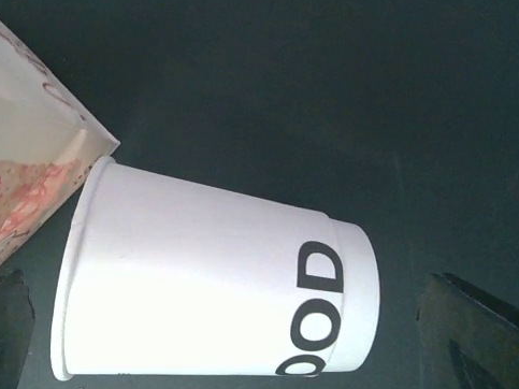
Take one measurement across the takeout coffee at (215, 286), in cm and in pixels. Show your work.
Real size ≈ 5.9 cm
Opposite edges: (215, 188), (215, 374)
Size in the image = 374 - 188 = 186 px
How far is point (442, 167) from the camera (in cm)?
21.4
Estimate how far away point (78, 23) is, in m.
0.23
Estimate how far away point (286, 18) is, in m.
0.23
